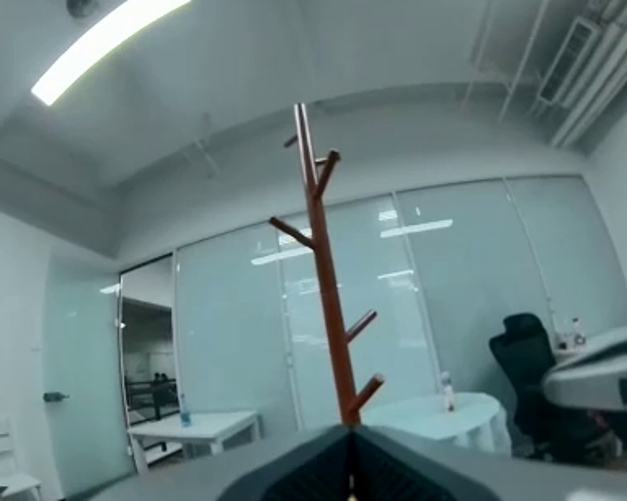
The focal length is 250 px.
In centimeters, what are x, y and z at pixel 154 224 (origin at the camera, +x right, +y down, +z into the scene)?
(-181.3, -35.7, 268.8)

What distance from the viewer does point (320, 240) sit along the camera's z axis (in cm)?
46.1

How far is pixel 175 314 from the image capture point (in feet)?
7.239

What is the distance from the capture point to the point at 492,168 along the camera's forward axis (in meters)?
2.017

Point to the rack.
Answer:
[329, 307]

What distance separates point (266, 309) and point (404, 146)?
1975mm

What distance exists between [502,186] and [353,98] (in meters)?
1.740

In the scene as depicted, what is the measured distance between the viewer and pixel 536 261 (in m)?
1.616

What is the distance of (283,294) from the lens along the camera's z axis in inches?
79.50

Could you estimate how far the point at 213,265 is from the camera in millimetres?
2296

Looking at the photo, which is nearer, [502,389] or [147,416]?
[502,389]

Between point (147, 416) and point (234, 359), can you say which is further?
point (147, 416)

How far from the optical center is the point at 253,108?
2319 mm

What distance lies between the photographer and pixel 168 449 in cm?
254.8

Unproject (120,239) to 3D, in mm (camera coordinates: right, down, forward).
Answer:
(-2402, -243, 2783)

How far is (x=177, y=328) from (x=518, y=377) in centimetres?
278.9

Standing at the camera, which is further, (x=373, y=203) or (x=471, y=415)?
(x=373, y=203)

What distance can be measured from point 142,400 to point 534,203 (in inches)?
192.42
